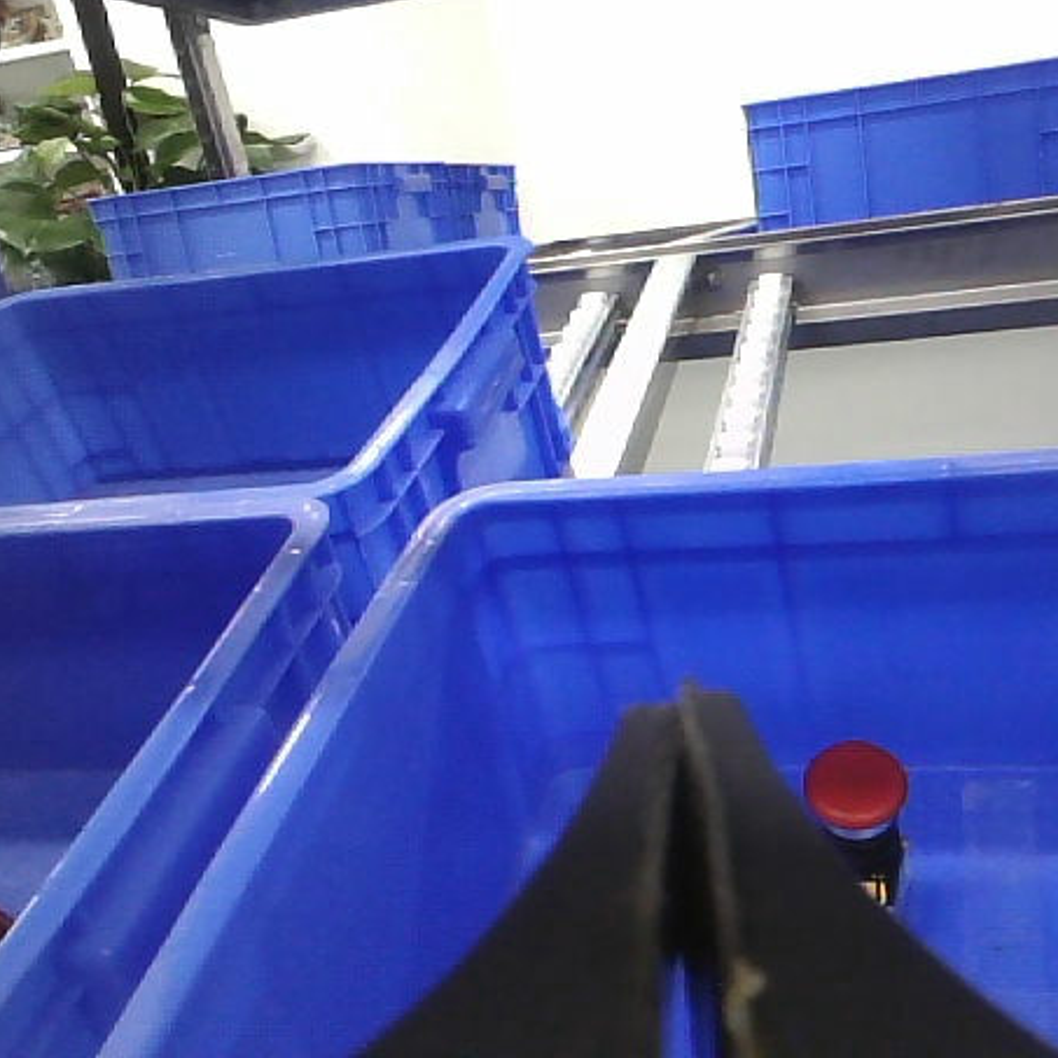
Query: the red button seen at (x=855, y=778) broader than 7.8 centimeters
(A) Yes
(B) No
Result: (B)
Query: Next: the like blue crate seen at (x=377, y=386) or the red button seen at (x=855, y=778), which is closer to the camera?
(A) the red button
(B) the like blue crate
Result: (A)
